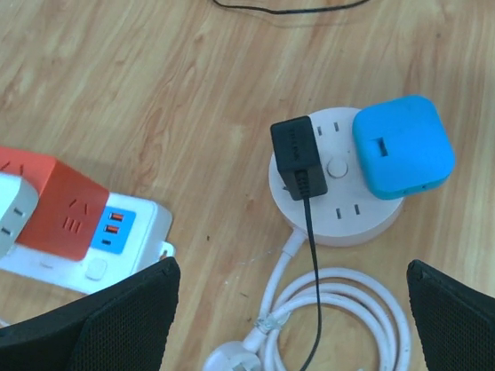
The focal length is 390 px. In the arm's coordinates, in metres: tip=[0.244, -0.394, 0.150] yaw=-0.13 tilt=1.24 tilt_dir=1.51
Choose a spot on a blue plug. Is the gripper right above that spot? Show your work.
Blue plug: at (404, 151)
Spot straight below the gripper: (330, 308)
Error right in the picture ≈ 0.055 m
Error up in the picture ≈ 0.094 m
Picture right, in the arm's axes = (cos(yaw), sin(yaw)) = (cos(-0.13), sin(-0.13)) = (0.992, -0.130)
Picture up, in the arm's axes = (-sin(yaw), cos(yaw)) = (0.130, 0.992)
Move = error right * picture right + error up * picture up = 0.055 * (0.992, -0.130) + 0.094 * (0.130, 0.992) = (0.067, 0.086) m
Goal = tip + move = (0.244, -0.394) + (0.067, 0.086) = (0.311, -0.308) m
Distance to move = sqrt(0.067^2 + 0.086^2) = 0.109 m
Lined up (within 0.02 m)? 0.109 >= 0.02, so no
